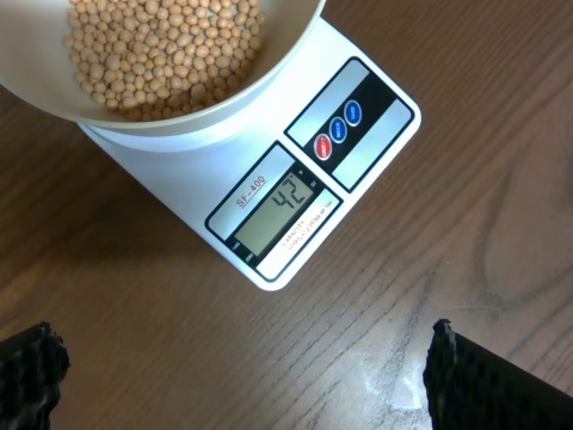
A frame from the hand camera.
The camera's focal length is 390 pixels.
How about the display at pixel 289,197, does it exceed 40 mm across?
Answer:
No.
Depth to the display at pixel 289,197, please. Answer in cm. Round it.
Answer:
Approx. 24 cm.
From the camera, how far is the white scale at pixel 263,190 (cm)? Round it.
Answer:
Approx. 24 cm.
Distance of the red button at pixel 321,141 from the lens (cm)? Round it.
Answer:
Approx. 24 cm.
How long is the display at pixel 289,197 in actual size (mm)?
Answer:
Approx. 52 mm.
